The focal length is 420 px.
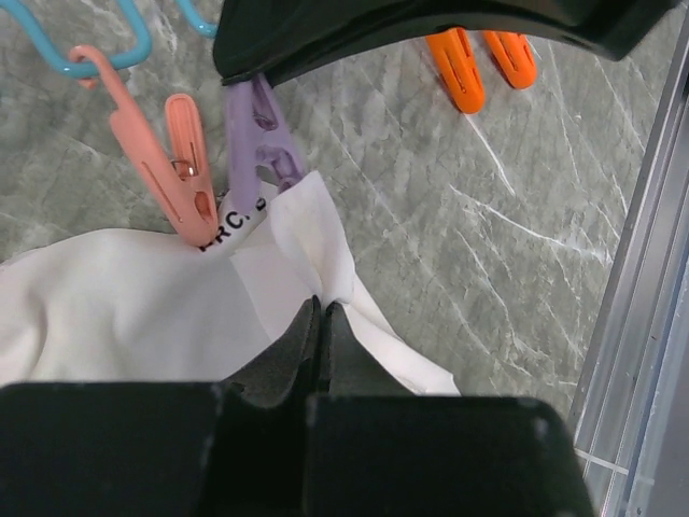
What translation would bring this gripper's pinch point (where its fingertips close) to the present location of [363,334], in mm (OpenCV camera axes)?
(15, 17, 49)

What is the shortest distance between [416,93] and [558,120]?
112mm

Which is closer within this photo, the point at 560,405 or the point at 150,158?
the point at 150,158

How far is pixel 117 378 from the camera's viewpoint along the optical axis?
0.165 metres

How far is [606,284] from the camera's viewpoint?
0.959 ft

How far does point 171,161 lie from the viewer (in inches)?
6.90

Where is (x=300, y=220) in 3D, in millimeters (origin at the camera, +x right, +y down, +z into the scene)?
(-14, -14, 143)

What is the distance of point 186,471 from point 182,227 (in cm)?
14.8

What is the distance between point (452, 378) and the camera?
0.229m

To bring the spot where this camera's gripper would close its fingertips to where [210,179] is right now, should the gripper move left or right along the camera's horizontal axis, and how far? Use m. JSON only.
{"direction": "left", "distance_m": 0.048}

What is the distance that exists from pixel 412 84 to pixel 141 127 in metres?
0.148

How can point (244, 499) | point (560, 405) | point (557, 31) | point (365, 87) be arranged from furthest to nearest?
point (560, 405)
point (365, 87)
point (557, 31)
point (244, 499)

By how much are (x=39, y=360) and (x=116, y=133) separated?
0.287 feet

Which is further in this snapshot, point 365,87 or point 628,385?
point 628,385

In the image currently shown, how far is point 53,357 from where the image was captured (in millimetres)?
154

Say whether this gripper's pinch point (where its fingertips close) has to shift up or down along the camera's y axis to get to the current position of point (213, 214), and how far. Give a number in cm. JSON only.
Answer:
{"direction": "up", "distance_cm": 3.7}

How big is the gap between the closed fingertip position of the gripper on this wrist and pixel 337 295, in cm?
1.0

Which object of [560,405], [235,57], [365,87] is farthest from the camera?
[560,405]

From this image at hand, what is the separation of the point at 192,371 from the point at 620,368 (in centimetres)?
28.9

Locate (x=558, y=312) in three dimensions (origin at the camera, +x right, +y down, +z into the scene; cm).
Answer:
(14.0, 3.4, 27.2)

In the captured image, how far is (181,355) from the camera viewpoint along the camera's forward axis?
17.5cm

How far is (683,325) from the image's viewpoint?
0.325 meters

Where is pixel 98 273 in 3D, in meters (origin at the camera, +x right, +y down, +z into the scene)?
(-0.095, 0.005, 0.162)

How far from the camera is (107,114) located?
0.169 metres

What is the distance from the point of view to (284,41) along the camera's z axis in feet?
0.382

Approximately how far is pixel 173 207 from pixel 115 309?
0.154 feet

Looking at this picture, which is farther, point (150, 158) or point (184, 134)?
point (184, 134)
